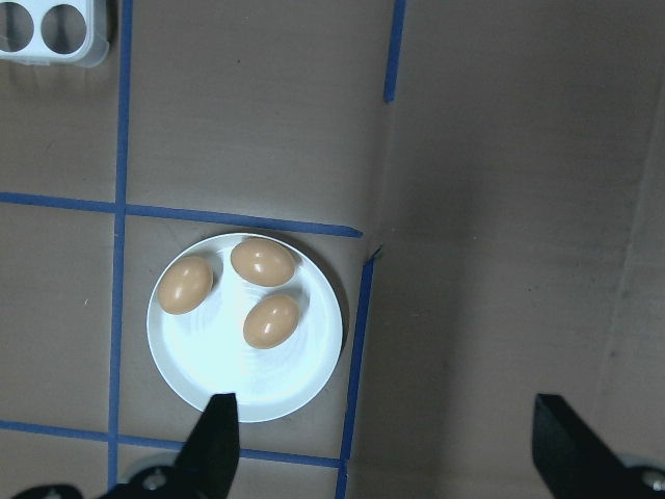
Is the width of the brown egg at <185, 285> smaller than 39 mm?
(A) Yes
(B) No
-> (B) No
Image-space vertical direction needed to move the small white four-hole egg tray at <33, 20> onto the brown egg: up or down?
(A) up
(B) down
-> (B) down
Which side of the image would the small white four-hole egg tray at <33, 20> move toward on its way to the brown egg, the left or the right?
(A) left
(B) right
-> (B) right
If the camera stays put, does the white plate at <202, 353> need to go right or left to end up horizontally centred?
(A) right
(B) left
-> (A) right
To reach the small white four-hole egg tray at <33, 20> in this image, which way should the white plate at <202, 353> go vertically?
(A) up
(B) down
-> (A) up
